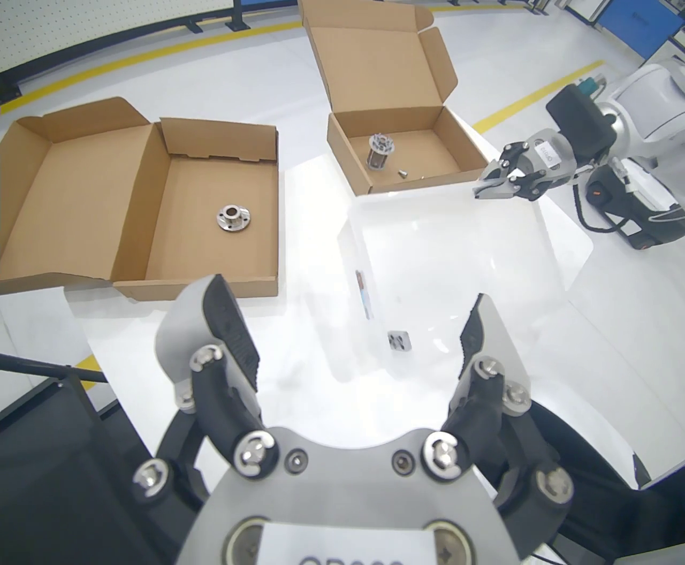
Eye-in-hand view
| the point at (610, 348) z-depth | 1236mm |
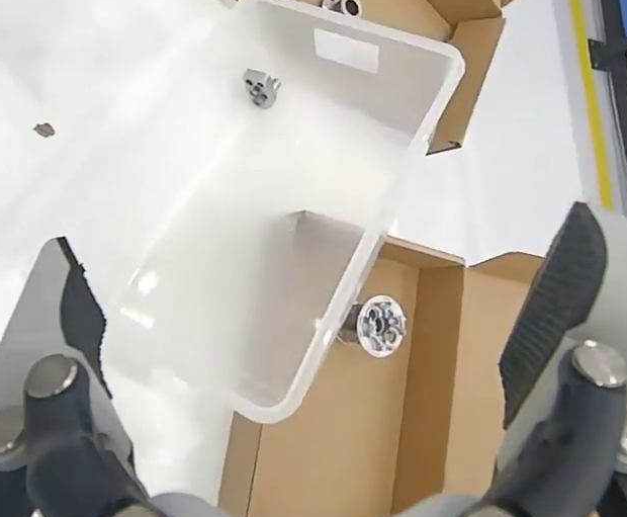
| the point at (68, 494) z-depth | 71mm |
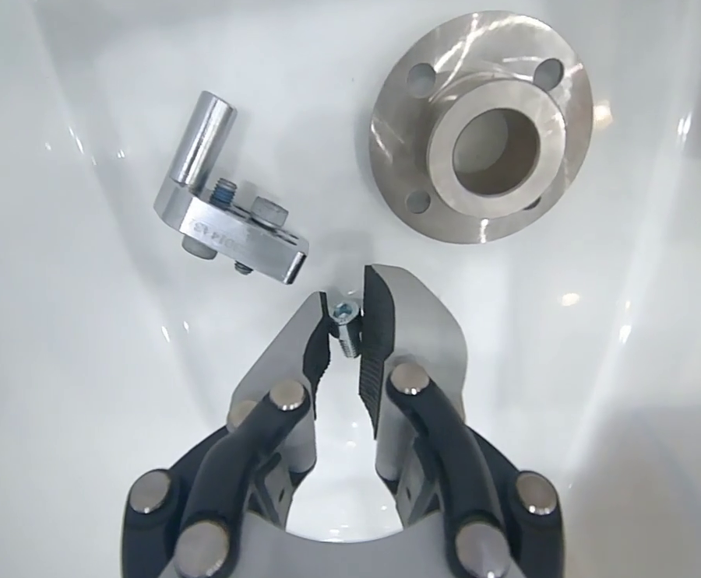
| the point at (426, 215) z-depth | 117mm |
